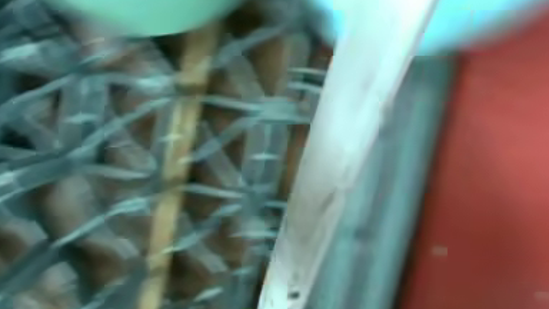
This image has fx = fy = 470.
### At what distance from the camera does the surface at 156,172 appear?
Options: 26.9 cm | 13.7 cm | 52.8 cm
26.9 cm

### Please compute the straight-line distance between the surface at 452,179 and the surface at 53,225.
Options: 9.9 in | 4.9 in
9.9 in

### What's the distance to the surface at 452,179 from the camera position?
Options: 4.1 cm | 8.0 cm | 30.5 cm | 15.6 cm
30.5 cm

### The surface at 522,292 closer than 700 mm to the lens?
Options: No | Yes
Yes

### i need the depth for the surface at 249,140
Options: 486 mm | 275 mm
275 mm

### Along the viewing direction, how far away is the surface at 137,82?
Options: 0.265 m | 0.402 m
0.265 m

